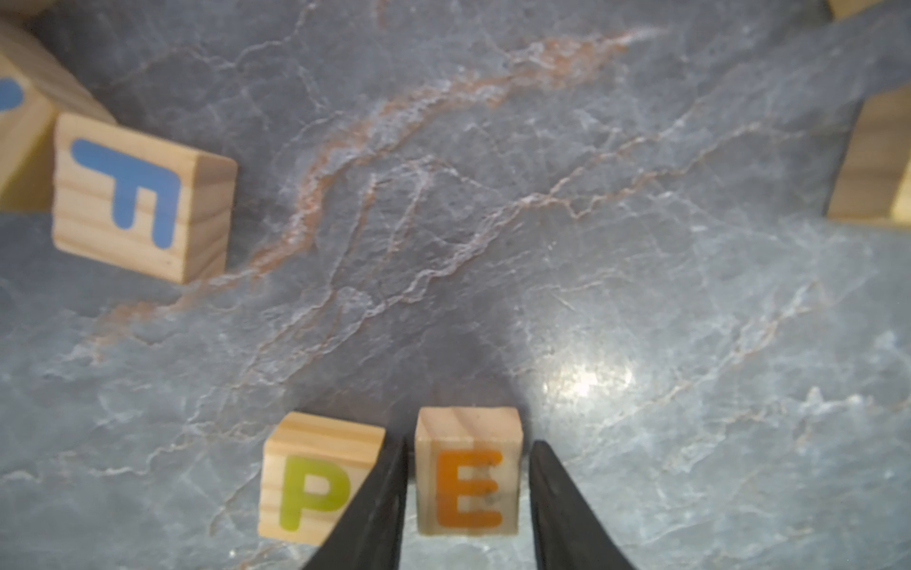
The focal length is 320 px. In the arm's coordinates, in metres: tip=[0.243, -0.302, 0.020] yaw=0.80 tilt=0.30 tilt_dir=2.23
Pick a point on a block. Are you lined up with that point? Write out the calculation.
Block: at (466, 440)
Where the gripper would land: (458, 462)
Error right in the picture ≈ 0.003 m
Error up in the picture ≈ 0.011 m
Picture right, in the arm's axes = (cos(yaw), sin(yaw)) = (cos(0.80), sin(0.80)) = (0.697, 0.717)
Picture up, in the arm's axes = (-sin(yaw), cos(yaw)) = (-0.717, 0.697)
Move = error right × picture right + error up × picture up = 0.003 × (0.697, 0.717) + 0.011 × (-0.717, 0.697) = (-0.006, 0.010) m
Target = tip + move = (0.243, -0.302) + (-0.006, 0.010) = (0.237, -0.292) m
Distance to move = √((-0.006)² + 0.010²) = 0.012 m
Lined up (within 0.02 m)? 0.012 < 0.02, so yes
